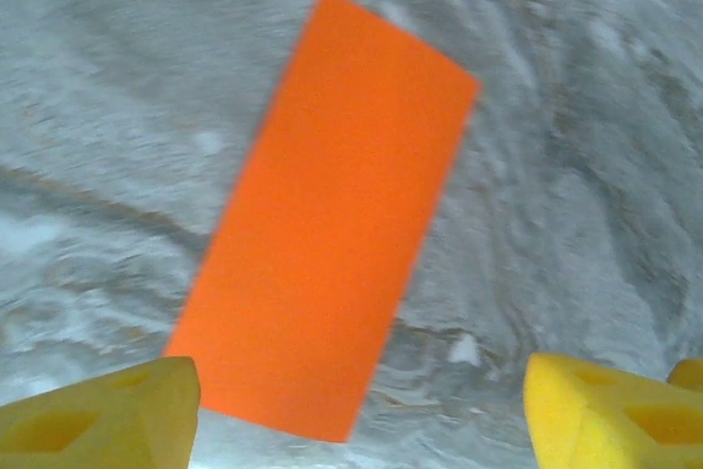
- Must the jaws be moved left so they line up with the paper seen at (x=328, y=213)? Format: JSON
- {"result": true}
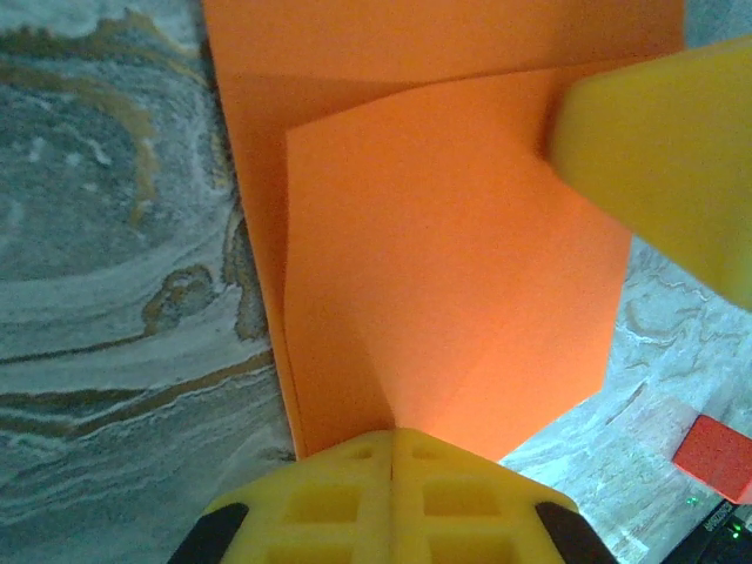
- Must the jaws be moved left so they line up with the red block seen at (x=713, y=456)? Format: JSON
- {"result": false}
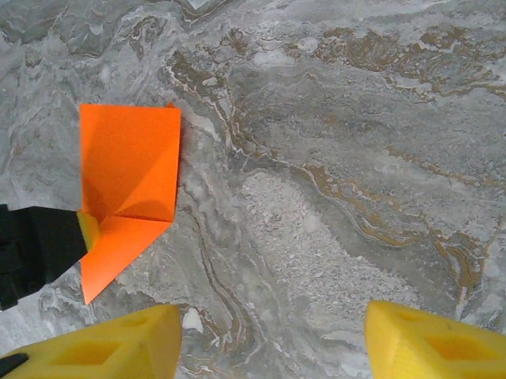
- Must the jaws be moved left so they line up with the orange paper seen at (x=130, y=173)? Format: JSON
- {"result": true}
